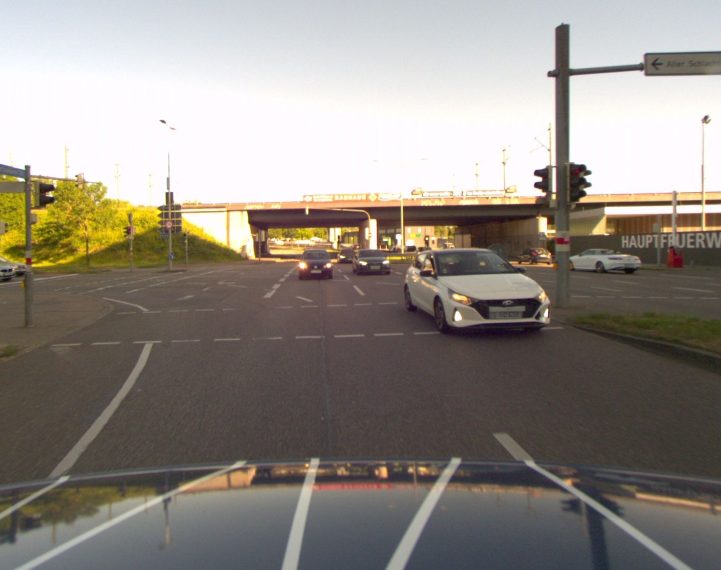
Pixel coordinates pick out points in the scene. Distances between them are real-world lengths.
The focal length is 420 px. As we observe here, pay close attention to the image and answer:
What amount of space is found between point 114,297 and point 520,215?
51338 millimetres

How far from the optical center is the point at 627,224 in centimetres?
4729

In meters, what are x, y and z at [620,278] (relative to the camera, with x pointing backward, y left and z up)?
(-21.12, -11.99, 0.43)

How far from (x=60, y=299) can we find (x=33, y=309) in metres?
3.15

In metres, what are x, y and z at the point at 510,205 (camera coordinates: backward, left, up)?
(-52.09, -17.75, 9.69)

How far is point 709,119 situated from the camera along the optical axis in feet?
128

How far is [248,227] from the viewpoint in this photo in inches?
1999

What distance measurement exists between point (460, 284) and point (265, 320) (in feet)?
14.9

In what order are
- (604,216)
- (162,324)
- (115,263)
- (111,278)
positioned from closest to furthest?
(162,324)
(111,278)
(115,263)
(604,216)

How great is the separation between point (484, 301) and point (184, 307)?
28.7 feet

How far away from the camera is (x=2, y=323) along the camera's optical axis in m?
9.31

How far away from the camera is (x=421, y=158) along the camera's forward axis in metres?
41.2

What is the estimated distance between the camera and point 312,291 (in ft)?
51.3

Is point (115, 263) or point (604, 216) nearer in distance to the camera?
point (115, 263)

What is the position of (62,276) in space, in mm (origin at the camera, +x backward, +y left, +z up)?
(-25191, 19451, 515)

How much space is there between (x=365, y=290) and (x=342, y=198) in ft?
120

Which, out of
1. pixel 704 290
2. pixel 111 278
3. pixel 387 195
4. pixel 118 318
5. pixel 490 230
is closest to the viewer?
pixel 118 318

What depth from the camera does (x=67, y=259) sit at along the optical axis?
1606 inches

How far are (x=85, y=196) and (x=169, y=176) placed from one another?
1296cm

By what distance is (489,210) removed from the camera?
171 ft

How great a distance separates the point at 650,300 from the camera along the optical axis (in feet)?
40.0

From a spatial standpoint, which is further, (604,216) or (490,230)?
(490,230)

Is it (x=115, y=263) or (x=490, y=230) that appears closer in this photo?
(x=115, y=263)
